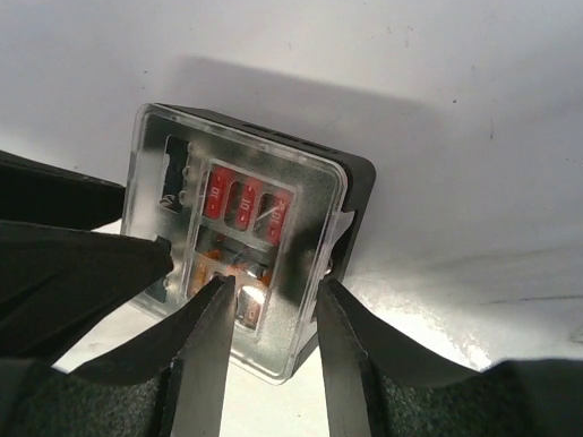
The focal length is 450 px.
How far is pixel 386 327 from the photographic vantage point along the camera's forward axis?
3.85 inches

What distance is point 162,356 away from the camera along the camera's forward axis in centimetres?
8.0

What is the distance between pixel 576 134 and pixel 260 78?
4.58 inches

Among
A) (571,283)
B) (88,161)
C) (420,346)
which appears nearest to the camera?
(420,346)

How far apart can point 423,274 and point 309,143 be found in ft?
0.22

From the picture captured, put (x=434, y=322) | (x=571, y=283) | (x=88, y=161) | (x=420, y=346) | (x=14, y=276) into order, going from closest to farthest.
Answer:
(x=420, y=346) < (x=14, y=276) < (x=571, y=283) < (x=434, y=322) < (x=88, y=161)

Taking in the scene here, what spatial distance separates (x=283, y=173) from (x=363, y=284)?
62mm

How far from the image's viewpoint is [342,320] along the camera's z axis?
0.10 metres

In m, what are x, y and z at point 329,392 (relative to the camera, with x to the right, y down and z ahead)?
(0.010, 0.045, 0.113)

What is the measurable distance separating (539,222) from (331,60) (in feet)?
0.31

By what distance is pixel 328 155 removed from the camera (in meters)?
0.14

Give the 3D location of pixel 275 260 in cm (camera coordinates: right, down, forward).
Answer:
(-0.5, 1.5, 15.3)

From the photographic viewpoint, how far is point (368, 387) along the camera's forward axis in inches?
2.57

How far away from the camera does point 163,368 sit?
7.2cm

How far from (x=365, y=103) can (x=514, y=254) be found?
76 mm

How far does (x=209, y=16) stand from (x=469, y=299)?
0.16 meters

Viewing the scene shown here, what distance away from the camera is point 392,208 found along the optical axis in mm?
171

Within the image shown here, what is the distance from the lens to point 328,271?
0.15 metres

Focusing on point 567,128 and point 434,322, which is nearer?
point 567,128

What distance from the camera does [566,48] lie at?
141 millimetres

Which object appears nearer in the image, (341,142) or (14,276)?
(14,276)

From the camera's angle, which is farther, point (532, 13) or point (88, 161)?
point (88, 161)

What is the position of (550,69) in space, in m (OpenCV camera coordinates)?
(0.083, -0.047, 0.144)
